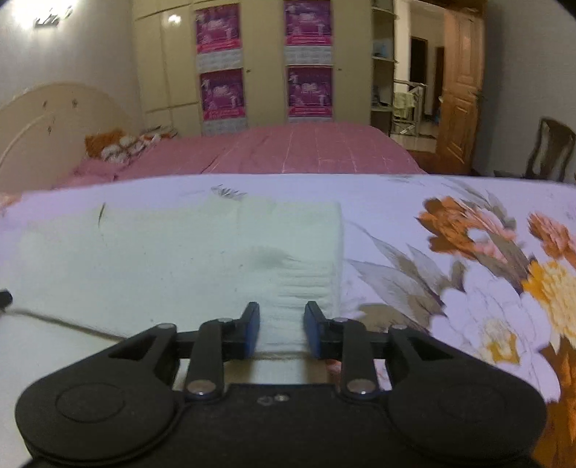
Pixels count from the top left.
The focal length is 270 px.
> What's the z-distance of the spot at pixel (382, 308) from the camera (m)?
I'd say 0.169 m.
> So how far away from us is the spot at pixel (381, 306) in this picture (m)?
I'd say 0.170 m.
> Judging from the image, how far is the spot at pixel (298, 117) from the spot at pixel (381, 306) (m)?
It's about 2.328 m.
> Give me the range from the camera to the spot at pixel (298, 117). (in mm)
It's 2234 mm away.
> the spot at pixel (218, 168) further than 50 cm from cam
yes
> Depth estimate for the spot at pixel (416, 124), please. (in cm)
Approximately 387.9 cm.
